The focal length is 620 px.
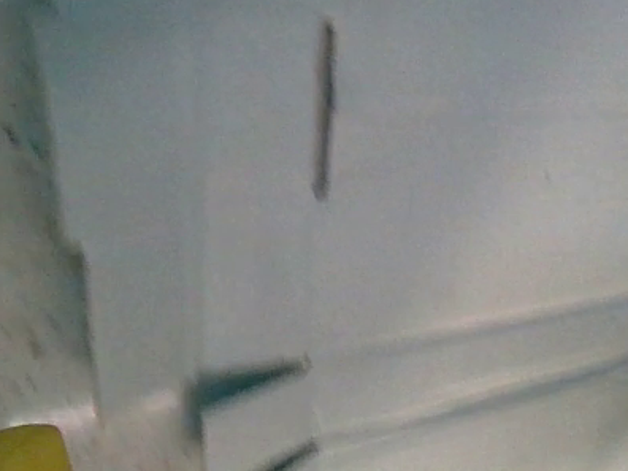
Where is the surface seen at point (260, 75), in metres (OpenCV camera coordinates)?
(-0.011, -0.035, 0.134)

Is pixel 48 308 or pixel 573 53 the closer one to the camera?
pixel 48 308

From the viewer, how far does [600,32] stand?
167 mm

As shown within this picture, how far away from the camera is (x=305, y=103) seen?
0.140 m

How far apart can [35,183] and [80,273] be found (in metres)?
0.021

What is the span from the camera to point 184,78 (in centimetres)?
12.8

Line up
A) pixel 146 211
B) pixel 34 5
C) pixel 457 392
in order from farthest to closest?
1. pixel 457 392
2. pixel 146 211
3. pixel 34 5

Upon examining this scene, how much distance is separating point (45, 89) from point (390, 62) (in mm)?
75

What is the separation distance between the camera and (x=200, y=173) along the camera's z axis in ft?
0.445

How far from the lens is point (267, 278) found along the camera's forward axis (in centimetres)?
15.0

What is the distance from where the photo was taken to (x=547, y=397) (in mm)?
208

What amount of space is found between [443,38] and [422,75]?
0.010m

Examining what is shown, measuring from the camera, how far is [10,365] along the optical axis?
13.3 cm

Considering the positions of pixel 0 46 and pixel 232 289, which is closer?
pixel 0 46

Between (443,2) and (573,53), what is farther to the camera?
(573,53)

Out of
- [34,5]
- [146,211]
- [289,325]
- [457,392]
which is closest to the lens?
[34,5]

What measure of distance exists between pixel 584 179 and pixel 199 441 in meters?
0.133

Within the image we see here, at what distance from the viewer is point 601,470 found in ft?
0.776

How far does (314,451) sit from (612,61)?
140mm

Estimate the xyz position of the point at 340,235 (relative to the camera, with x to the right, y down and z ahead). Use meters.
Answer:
(0.007, 0.000, 0.155)

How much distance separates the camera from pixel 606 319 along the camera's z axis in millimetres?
208

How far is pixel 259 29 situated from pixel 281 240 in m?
0.048

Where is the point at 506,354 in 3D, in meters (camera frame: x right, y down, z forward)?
(0.061, 0.038, 0.193)
